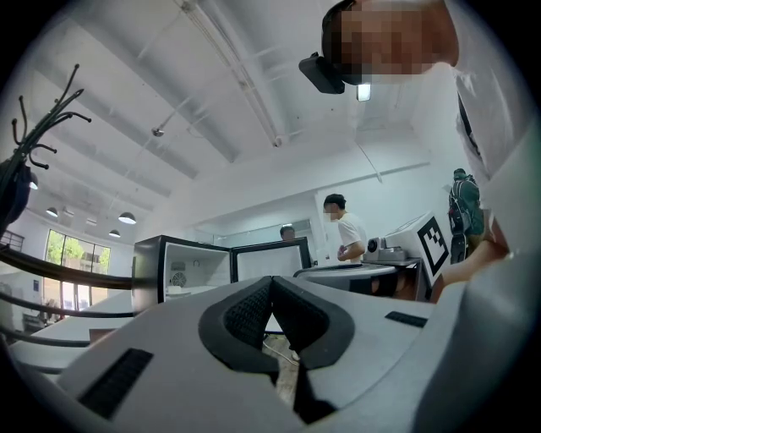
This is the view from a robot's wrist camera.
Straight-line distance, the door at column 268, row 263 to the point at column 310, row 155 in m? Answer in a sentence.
Taking depth into account, the door at column 268, row 263 and the point at column 310, row 155 are 2.72 metres apart.
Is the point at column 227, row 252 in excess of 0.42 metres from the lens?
yes
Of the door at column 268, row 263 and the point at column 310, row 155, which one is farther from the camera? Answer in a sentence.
When the point at column 310, row 155 and the door at column 268, row 263 are compared by camera distance, the farther is the point at column 310, row 155.
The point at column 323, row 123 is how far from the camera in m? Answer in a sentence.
The distance from the camera to the point at column 323, row 123 is 2.48 metres.
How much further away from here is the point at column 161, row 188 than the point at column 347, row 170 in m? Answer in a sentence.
With the point at column 347, row 170 set to zero depth, the point at column 161, row 188 sits at 1.46 metres.
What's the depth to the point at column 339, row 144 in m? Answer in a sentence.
The point at column 339, row 144 is at a depth of 2.49 metres.
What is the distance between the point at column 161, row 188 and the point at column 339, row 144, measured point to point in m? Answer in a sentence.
distance from the point at column 161, row 188 to the point at column 339, row 144 is roughly 5.72 metres
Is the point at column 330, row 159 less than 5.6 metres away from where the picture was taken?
yes
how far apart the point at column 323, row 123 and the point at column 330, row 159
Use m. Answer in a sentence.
The point at column 323, row 123 and the point at column 330, row 159 sit about 0.96 metres from each other.
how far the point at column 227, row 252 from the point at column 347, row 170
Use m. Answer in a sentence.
The point at column 347, row 170 lies at a distance from the point at column 227, row 252 of about 2.67 metres.
